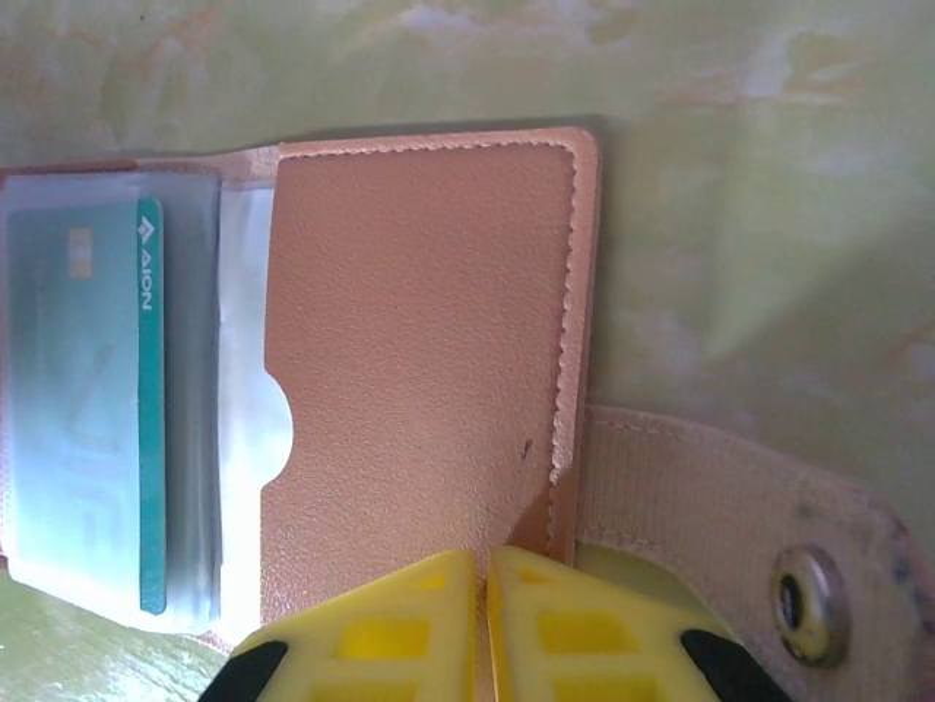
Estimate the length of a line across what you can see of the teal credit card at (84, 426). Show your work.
Physical size ≈ 9.0 cm
Edges: (82, 207), (86, 606)
Apparent size = √((86 − 82)² + (606 − 207)²) = 399 px
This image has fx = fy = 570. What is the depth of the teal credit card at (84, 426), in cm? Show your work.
Distance from the camera = focal length × physical size / apparent size = 570 × 9.0 / 399 = 12.9 cm
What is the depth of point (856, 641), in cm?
7.4
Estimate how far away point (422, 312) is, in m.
0.096
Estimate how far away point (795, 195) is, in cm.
7.7
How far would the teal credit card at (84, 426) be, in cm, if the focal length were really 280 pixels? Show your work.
Distance from the camera = focal length × physical size / apparent size = 280 × 9.0 / 399 = 6.3 cm
